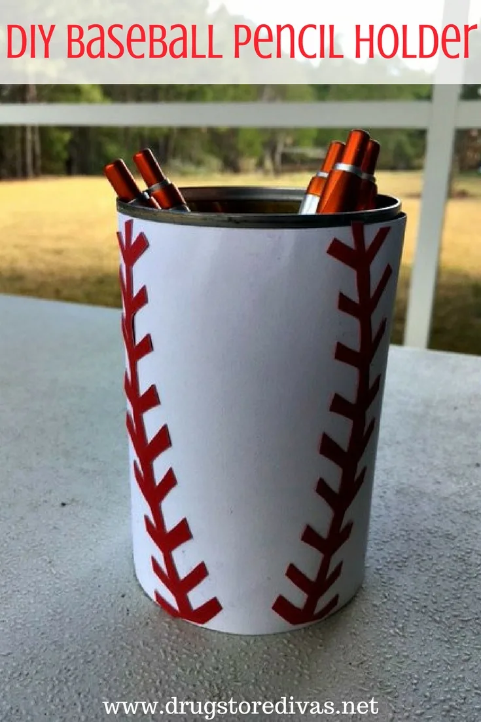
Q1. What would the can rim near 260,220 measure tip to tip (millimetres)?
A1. Probably 72 mm.

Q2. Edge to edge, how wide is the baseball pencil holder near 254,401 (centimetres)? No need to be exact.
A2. I'd estimate 7 cm.

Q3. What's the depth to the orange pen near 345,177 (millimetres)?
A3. Maybe 272 mm.

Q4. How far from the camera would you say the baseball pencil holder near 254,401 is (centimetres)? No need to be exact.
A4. The depth is 27 cm.

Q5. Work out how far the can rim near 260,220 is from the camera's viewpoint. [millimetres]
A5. The depth is 256 mm.

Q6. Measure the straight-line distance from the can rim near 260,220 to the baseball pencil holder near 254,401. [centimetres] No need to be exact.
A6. About 5 cm, straight-line.

